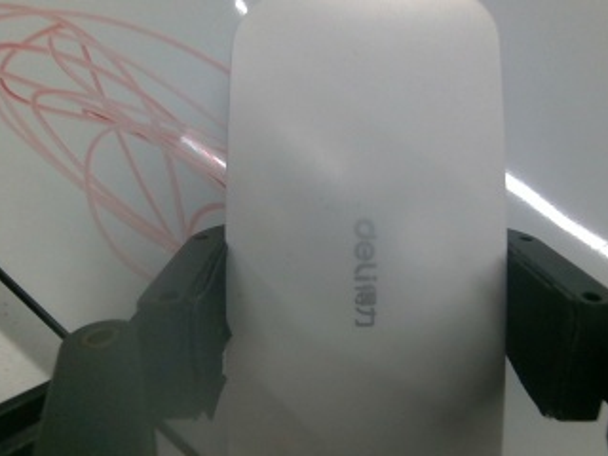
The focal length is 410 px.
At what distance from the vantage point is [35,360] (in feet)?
0.493

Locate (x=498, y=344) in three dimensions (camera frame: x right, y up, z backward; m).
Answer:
(0.040, -0.024, -0.083)

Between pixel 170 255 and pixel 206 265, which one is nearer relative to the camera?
pixel 206 265

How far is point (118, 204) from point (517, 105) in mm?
130

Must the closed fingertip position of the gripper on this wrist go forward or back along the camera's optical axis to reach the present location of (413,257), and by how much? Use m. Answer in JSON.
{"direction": "back", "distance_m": 0.030}

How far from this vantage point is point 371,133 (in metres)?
0.084

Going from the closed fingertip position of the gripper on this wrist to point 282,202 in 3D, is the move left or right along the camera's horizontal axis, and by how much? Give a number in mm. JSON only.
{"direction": "left", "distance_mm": 18}

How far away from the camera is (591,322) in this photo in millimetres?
64

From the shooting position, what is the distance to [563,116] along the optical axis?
0.126 m

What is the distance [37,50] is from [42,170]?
40 millimetres

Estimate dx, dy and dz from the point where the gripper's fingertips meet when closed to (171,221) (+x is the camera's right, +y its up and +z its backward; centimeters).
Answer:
(-5.4, 0.8, -1.6)

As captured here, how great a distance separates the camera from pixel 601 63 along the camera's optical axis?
4.93 inches

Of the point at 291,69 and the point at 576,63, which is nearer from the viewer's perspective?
the point at 291,69

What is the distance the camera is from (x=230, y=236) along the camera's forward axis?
87 mm

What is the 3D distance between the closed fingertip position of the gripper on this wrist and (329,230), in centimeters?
3.0

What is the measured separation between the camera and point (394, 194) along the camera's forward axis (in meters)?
0.083

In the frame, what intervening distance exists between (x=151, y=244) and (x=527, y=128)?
0.405ft

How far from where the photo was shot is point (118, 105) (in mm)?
132

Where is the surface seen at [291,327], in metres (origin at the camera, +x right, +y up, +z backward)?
(-0.002, -0.020, -0.084)

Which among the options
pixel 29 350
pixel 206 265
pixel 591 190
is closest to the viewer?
pixel 206 265

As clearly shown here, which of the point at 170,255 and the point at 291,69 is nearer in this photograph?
the point at 291,69

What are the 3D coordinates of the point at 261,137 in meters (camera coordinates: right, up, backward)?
(-0.009, 0.019, -0.087)

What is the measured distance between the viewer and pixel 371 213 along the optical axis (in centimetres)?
8.3

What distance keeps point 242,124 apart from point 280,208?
0.78 inches

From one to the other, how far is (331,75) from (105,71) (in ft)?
0.282

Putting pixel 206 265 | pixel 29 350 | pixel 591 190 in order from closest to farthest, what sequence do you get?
pixel 206 265 → pixel 591 190 → pixel 29 350

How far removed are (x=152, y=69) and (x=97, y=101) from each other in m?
0.021
